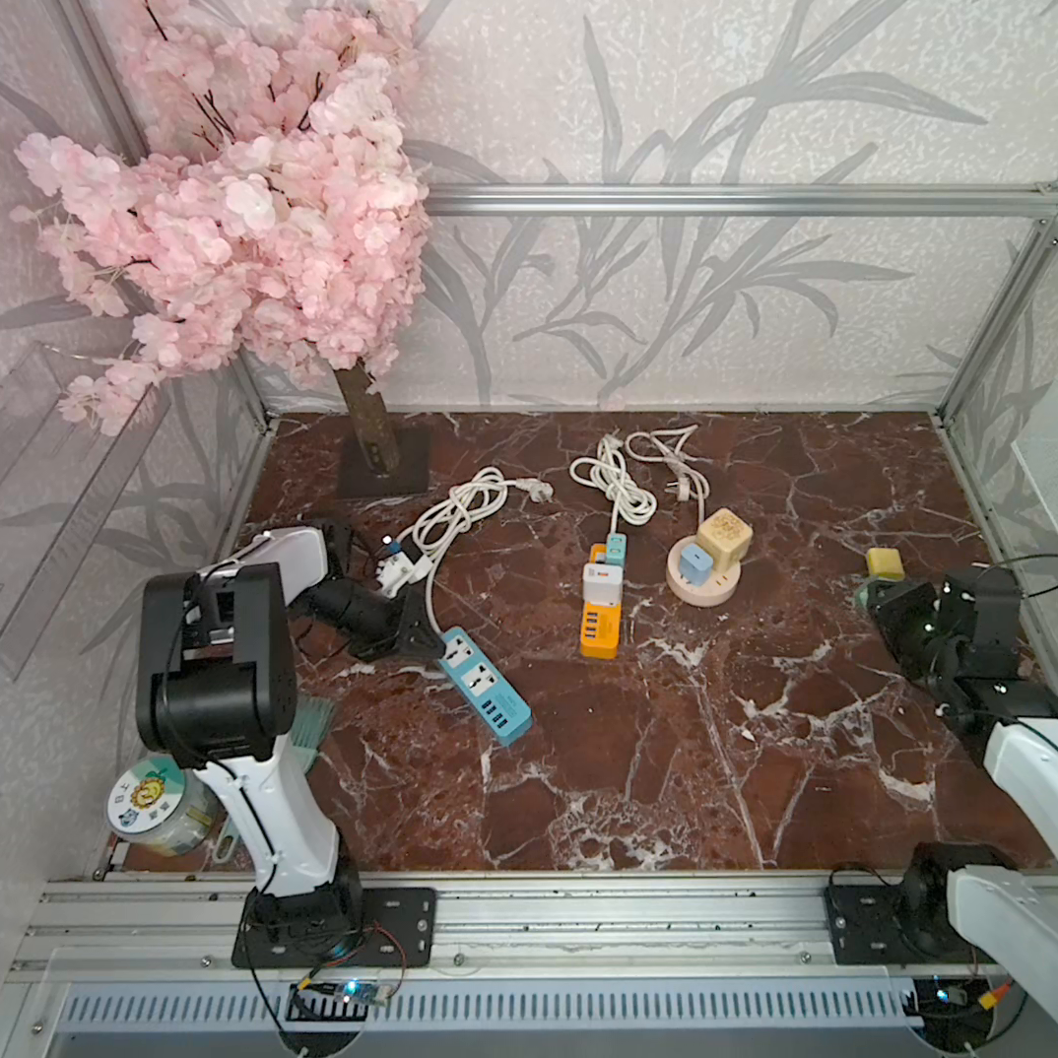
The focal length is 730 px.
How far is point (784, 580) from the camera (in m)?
1.026
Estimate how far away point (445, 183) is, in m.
0.961
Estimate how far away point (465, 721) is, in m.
0.894
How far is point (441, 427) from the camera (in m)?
1.214
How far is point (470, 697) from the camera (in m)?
0.889
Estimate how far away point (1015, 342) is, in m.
1.104
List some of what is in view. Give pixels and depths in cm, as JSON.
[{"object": "blue power strip", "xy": [508, 713], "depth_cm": 86.9}, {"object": "white cable of blue strip", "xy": [480, 495], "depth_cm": 109.3}, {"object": "orange power strip", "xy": [601, 627], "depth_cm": 94.3}, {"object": "white charger on orange strip", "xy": [602, 581], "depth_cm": 93.5}, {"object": "white cable of orange strip", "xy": [633, 505], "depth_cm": 106.9}, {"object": "green dustpan brush", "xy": [312, 718], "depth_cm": 88.9}]
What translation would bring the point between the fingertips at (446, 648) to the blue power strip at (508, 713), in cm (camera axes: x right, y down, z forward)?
8.2, 6.7, -4.3
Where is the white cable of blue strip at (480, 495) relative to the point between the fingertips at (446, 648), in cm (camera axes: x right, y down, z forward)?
1.9, -18.6, 18.1
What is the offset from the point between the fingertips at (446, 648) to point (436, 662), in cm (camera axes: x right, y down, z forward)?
-1.4, 2.0, 1.1
